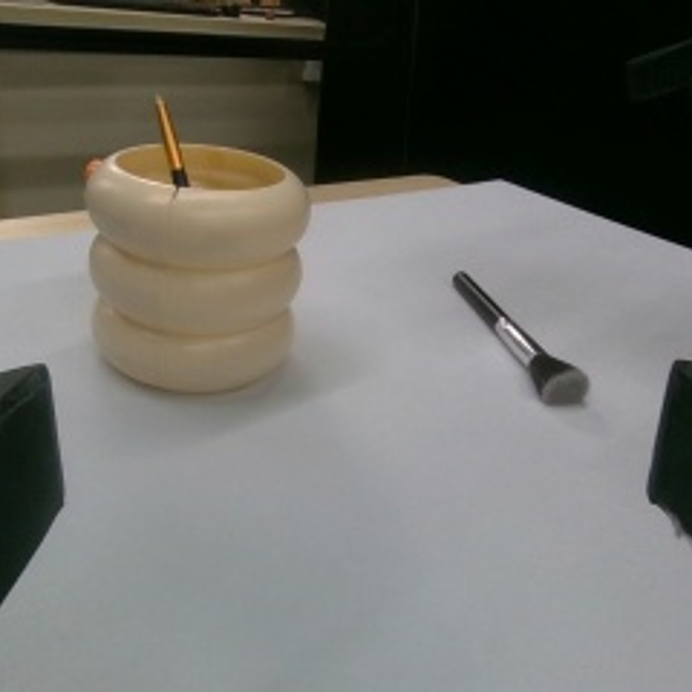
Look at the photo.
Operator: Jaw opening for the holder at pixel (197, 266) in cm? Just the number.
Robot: 9.5
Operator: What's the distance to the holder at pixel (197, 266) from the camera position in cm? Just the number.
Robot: 26.4
